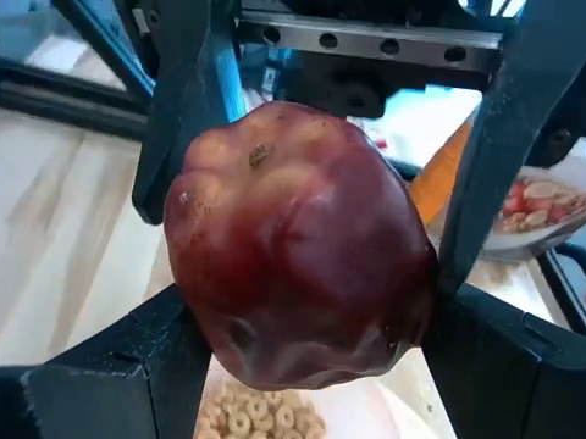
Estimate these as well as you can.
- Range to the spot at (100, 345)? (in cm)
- Around 6.3 centimeters.
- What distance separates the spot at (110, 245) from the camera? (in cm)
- 36.4 centimeters.
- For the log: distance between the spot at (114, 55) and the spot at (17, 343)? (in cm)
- Somewhere around 27.1 centimeters.
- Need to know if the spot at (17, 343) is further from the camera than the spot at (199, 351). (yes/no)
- Yes.
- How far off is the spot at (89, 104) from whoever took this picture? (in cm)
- Roughly 46.6 centimeters from the viewpoint.
